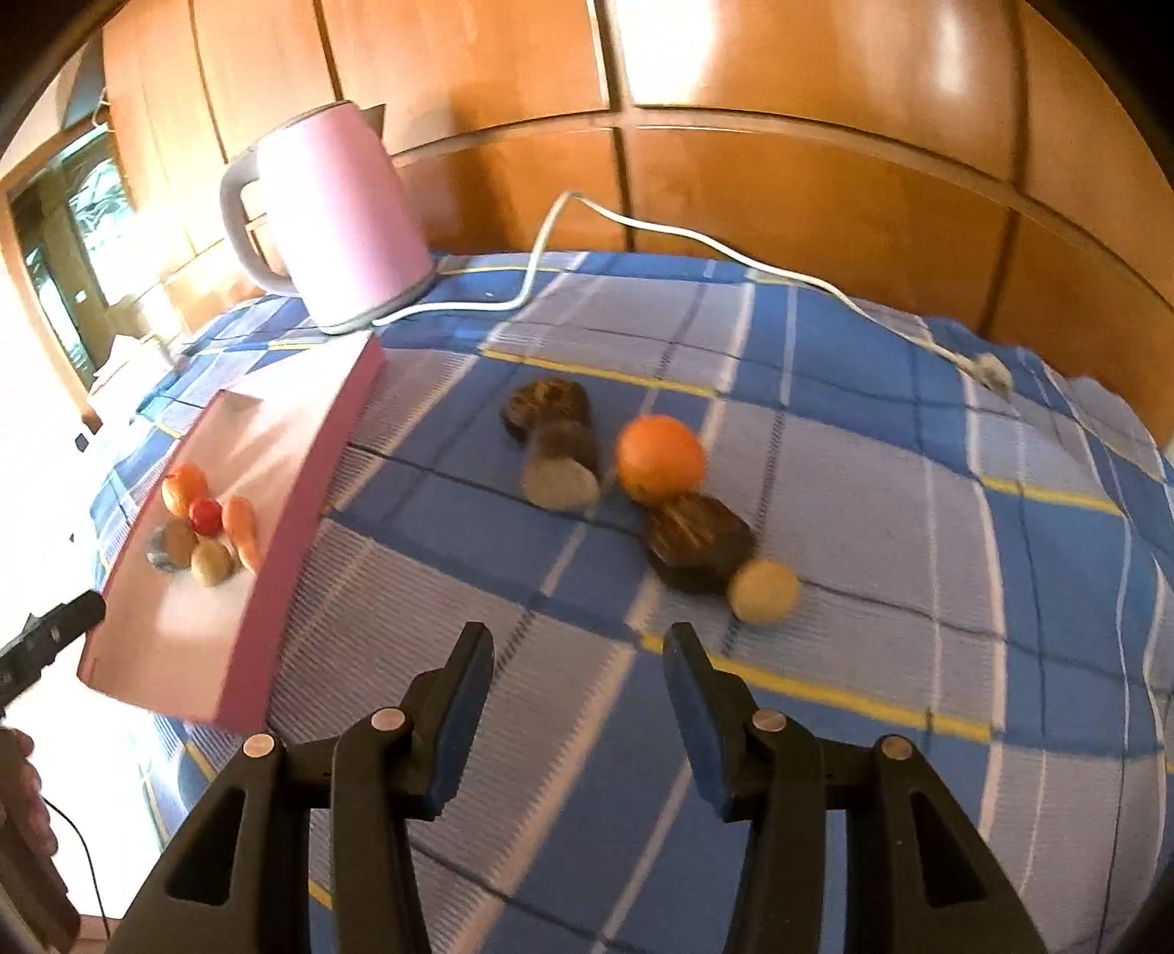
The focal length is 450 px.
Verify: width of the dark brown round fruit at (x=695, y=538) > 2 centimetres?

yep

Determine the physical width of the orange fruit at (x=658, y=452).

about 3.8 centimetres

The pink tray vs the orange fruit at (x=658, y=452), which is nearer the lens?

the orange fruit

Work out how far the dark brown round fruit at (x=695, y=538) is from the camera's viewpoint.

about 16.9 centimetres

